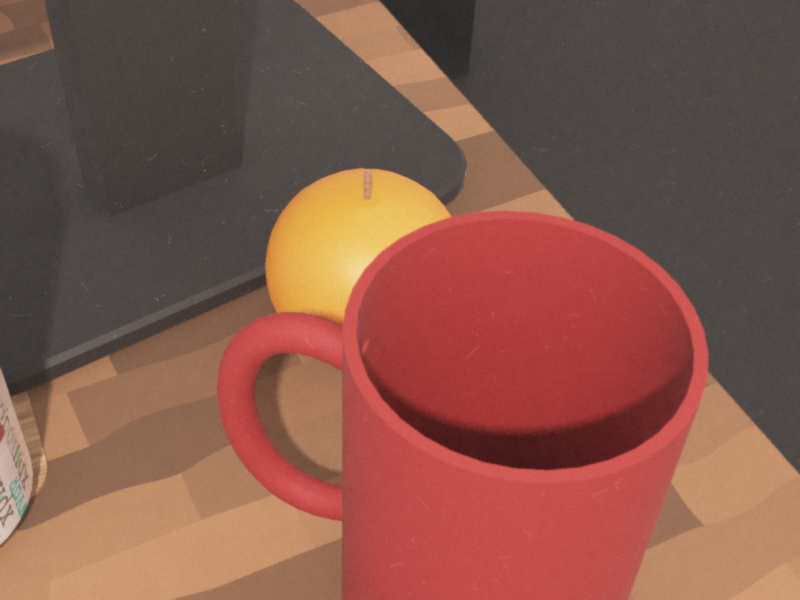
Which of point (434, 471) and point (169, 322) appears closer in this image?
point (434, 471)

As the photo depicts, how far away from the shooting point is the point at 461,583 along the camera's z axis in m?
0.25

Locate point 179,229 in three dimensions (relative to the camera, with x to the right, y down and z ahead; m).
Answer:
(-0.081, -0.026, 0.414)

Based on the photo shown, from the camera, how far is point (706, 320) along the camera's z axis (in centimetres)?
169.0

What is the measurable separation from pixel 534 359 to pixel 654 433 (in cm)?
4.3

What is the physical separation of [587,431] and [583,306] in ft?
0.15

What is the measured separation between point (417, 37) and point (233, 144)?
1612mm

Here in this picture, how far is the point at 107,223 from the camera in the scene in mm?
415

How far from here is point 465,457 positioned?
222mm

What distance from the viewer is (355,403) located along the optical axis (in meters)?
0.24

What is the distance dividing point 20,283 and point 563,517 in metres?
0.24

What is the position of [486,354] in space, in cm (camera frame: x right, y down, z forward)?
(2.3, 1.5, 30.7)

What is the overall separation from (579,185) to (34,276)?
1.57 metres

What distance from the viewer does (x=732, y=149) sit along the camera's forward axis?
6.503 ft

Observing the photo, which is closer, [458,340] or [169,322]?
[458,340]

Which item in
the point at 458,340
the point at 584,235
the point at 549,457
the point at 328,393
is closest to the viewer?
the point at 584,235

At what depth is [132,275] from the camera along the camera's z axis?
1.301 feet

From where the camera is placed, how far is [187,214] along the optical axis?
420 mm

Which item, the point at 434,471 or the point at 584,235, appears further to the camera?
the point at 584,235

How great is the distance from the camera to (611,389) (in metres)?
0.29

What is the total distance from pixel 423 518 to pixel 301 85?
0.921 feet

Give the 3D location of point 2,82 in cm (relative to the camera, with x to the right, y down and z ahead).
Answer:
(-16.6, -9.1, 47.2)

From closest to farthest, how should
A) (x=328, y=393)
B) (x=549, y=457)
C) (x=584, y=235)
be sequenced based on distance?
1. (x=584, y=235)
2. (x=549, y=457)
3. (x=328, y=393)
